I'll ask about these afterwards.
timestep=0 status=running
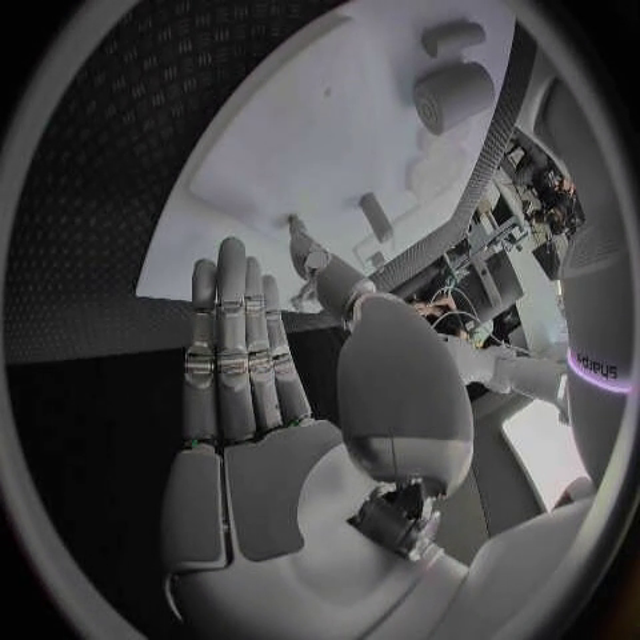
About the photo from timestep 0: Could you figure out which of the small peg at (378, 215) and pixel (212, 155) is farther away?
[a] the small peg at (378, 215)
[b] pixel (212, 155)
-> [a]
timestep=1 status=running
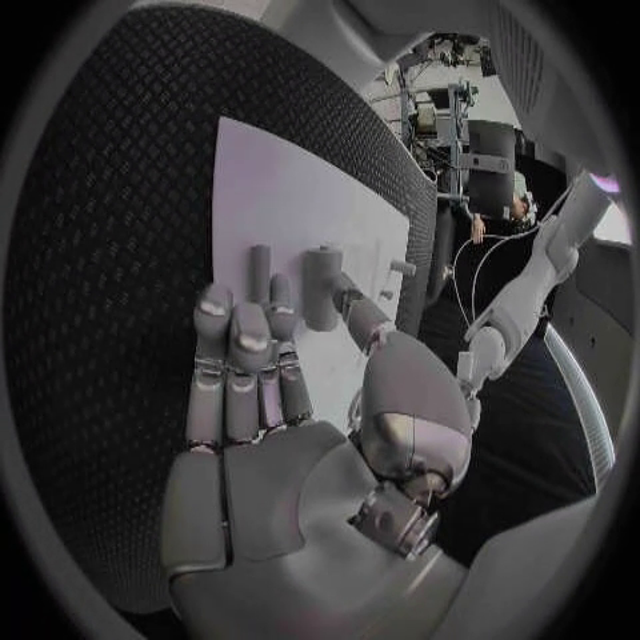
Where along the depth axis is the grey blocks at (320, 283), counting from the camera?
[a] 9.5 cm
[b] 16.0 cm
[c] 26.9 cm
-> [b]
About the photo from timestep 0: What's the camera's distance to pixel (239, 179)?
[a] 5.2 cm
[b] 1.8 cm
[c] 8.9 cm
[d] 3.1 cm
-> [c]
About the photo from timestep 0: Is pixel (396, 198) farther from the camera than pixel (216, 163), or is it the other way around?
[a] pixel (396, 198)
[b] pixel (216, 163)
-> [a]
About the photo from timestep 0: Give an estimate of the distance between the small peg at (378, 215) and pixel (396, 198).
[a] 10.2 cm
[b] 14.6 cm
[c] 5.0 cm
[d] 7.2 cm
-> [d]
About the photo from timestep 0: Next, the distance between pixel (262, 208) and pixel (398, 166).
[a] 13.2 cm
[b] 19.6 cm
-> [a]
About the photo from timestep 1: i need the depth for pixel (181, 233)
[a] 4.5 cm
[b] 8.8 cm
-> [b]
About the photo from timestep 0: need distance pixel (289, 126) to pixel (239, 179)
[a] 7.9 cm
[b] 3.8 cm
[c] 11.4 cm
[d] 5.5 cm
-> [b]
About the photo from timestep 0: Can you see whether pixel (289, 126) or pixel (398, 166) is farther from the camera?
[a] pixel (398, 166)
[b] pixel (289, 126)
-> [a]
